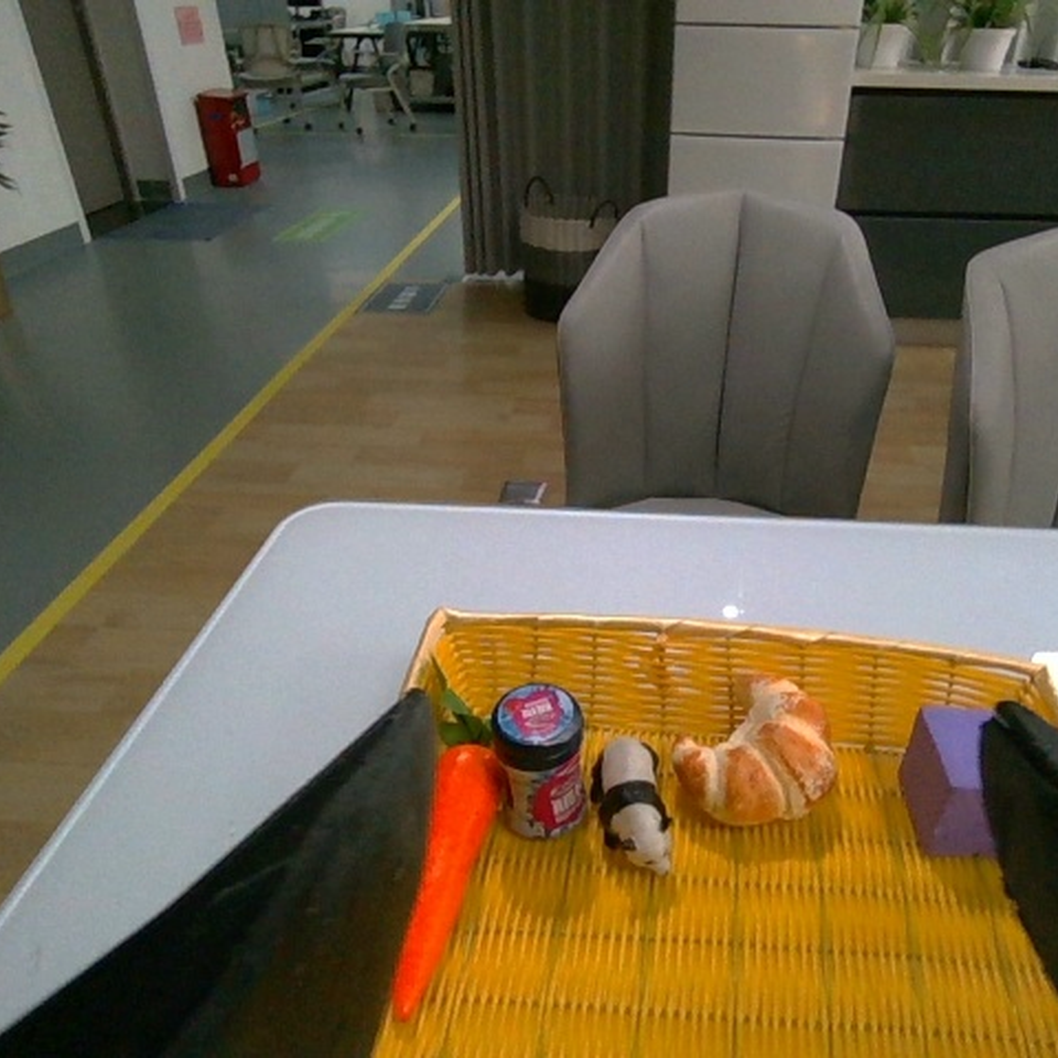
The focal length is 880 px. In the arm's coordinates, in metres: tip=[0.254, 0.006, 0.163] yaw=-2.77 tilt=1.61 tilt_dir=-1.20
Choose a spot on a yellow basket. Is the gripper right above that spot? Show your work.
Yellow basket: at (810, 935)
Spot straight below the gripper: below the image
Offset right in the image ~ 0.100 m
Offset up in the image ~ 0.218 m
Image right, in the arm's axes = (cos(yaw), sin(yaw)) = (cos(-2.77), sin(-2.77)) = (-0.932, -0.363)
Image up, in the arm's axes = (-sin(yaw), cos(yaw)) = (0.363, -0.932)
Move = offset right * image right + offset up * image up = 0.100 * (-0.932, -0.363) + 0.218 * (0.363, -0.932) = (-0.014, -0.239) m
Target = tip + move = (0.254, 0.006) + (-0.014, -0.239) = (0.240, -0.233) m
Distance to move = sqrt((-0.014)**2 + (-0.239)**2) = 0.239 m
Lined up (within 0.02 m)? 0.239 >= 0.02, so no
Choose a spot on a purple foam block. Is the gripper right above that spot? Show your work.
Purple foam block: at (942, 783)
Spot straight below the gripper: below the image
Offset right in the image ~ 0.171 m
Offset up in the image ~ 0.266 m
Image right, in the arm's axes = (cos(yaw), sin(yaw)) = (cos(-2.77), sin(-2.77)) = (-0.932, -0.363)
Image up, in the arm's axes = (-sin(yaw), cos(yaw)) = (0.363, -0.932)
Move = offset right * image right + offset up * image up = 0.171 * (-0.932, -0.363) + 0.266 * (0.363, -0.932) = (-0.063, -0.310) m
Target = tip + move = (0.254, 0.006) + (-0.063, -0.310) = (0.191, -0.304) m
Distance to move = sqrt((-0.063)**2 + (-0.310)**2) = 0.316 m
Lined up (within 0.02 m)? 0.316 >= 0.02, so no
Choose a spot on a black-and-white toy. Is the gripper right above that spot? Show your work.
Black-and-white toy: at (633, 816)
Spot straight below the gripper: below the image
Offset right in the image ~ 0.010 m
Offset up in the image ~ 0.256 m
Image right, in the arm's axes = (cos(yaw), sin(yaw)) = (cos(-2.77), sin(-2.77)) = (-0.932, -0.363)
Image up, in the arm's axes = (-sin(yaw), cos(yaw)) = (0.363, -0.932)
Move = offset right * image right + offset up * image up = 0.010 * (-0.932, -0.363) + 0.256 * (0.363, -0.932) = (0.084, -0.242) m
Target = tip + move = (0.254, 0.006) + (0.084, -0.242) = (0.338, -0.236) m
Distance to move = sqrt(0.084**2 + (-0.242)**2) = 0.256 m
Lined up (within 0.02 m)? 0.256 >= 0.02, so no
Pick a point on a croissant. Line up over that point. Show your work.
Croissant: at (776, 765)
Spot straight below the gripper: below the image
Offset right in the image ~ 0.088 m
Offset up in the image ~ 0.286 m
Image right, in the arm's axes = (cos(yaw), sin(yaw)) = (cos(-2.77), sin(-2.77)) = (-0.932, -0.363)
Image up, in the arm's axes = (-sin(yaw), cos(yaw)) = (0.363, -0.932)
Move = offset right * image right + offset up * image up = 0.088 * (-0.932, -0.363) + 0.286 * (0.363, -0.932) = (0.022, -0.298) m
Target = tip + move = (0.254, 0.006) + (0.022, -0.298) = (0.276, -0.292) m
Distance to move = sqrt(0.022**2 + (-0.298)**2) = 0.299 m
Lined up before moving (within 0.02 m)? 0.299 >= 0.02, so no
